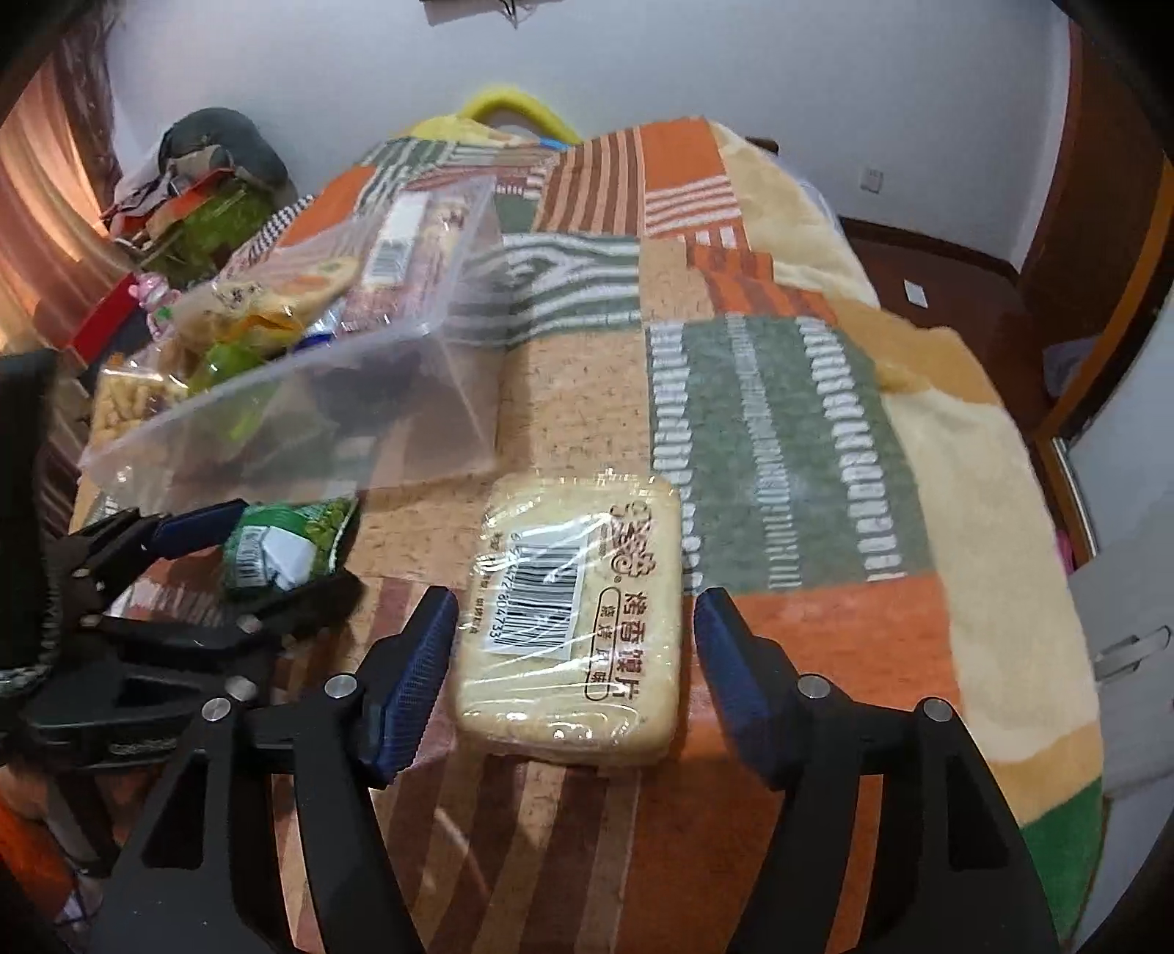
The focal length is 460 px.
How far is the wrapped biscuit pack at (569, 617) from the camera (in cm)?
11.2
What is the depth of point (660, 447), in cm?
16.8
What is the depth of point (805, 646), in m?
0.117
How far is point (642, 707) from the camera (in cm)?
9.2
